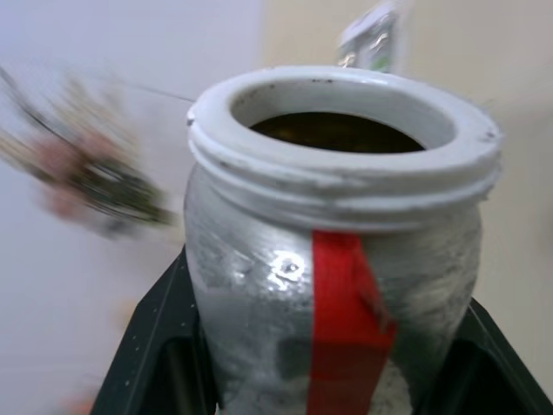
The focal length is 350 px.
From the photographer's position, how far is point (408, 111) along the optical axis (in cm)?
6.3

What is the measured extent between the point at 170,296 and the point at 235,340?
0.02 meters

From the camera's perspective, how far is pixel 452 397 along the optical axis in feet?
0.21

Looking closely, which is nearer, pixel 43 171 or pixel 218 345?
pixel 218 345

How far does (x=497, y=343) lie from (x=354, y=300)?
0.03 meters

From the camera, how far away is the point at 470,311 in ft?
0.22

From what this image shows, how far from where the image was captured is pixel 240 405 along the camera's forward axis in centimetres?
6.3

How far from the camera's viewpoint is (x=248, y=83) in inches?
2.44

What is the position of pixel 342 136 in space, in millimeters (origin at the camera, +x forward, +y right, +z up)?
(69, 13, 14)

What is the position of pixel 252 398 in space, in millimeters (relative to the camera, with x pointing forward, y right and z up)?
(60, -4, -34)

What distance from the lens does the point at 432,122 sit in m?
0.06

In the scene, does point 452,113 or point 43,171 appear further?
point 43,171

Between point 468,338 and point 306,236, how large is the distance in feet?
0.12

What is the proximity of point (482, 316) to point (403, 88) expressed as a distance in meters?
0.05

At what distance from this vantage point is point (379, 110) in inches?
2.57

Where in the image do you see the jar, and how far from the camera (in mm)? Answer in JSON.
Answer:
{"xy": [336, 286], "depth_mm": 55}

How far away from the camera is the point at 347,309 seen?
55 millimetres
